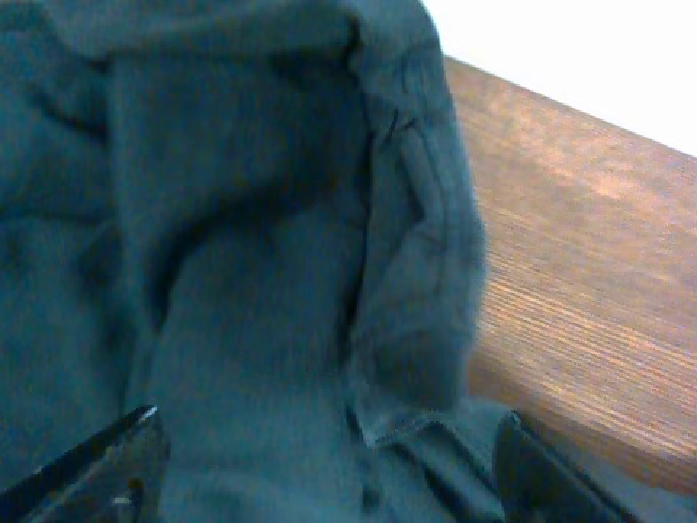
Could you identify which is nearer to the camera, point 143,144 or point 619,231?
point 143,144

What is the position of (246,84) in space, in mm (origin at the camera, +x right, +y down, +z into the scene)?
(-39, -68, 179)

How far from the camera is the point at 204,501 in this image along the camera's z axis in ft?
0.49

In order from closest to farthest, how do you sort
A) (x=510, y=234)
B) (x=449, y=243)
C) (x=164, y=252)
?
(x=449, y=243) → (x=164, y=252) → (x=510, y=234)

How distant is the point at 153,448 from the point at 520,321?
0.476ft

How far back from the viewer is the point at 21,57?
0.627 ft

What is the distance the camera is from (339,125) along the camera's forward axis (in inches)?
7.32

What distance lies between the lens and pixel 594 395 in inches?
7.22

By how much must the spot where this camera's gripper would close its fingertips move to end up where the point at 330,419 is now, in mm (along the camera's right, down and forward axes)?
(-2, 19, 66)

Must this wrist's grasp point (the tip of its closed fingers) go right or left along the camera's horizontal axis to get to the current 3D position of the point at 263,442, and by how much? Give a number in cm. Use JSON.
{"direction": "left", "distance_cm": 2.4}

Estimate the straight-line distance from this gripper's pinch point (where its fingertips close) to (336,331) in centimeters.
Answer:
7.4

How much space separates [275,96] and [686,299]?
18.3cm

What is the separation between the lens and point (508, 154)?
0.663ft

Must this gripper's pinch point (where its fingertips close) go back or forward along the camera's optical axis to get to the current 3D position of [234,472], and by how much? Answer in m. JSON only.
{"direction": "forward", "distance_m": 0.057}

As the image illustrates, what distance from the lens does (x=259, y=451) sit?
154 millimetres

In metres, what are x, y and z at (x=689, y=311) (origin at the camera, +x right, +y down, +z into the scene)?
(0.136, 0.020, 0.193)

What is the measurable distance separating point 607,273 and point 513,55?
0.10 meters

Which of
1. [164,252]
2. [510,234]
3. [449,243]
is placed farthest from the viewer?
[510,234]

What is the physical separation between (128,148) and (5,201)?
57 mm

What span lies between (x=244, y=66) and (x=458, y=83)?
0.304 feet

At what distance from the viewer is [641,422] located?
0.598ft

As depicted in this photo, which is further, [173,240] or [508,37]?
[508,37]

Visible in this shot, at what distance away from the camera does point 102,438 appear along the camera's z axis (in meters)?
0.07

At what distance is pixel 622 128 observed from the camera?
20.7cm

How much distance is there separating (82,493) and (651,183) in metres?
0.23

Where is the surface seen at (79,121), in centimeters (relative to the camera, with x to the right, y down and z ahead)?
(-11.0, -5.7, 18.7)

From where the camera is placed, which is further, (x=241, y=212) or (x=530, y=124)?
(x=530, y=124)
